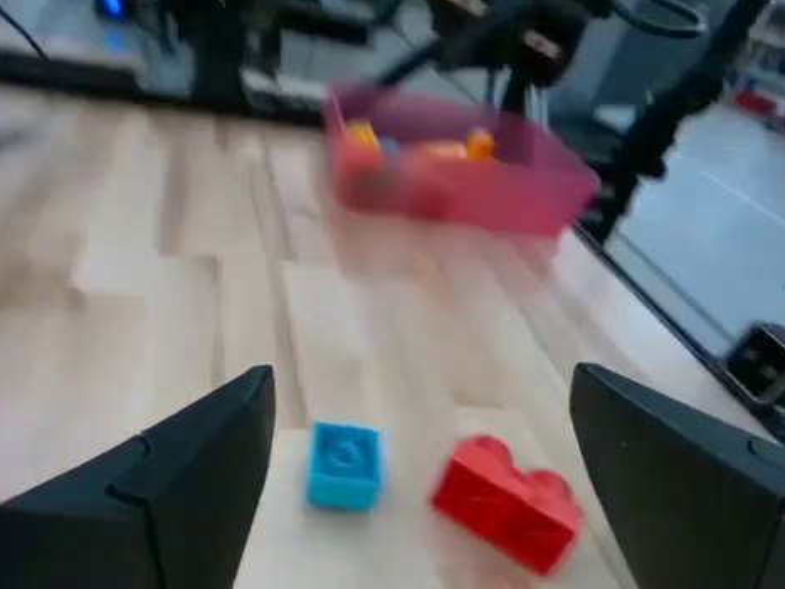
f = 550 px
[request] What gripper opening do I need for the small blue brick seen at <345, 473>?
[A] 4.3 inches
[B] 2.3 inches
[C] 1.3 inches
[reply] [C]
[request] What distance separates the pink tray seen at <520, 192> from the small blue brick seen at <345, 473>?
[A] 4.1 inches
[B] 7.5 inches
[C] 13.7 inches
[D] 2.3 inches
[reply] [C]
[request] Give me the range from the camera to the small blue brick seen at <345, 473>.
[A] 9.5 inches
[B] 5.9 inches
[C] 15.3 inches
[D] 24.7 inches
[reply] [A]
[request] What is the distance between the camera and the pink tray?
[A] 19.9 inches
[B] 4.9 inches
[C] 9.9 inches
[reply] [A]
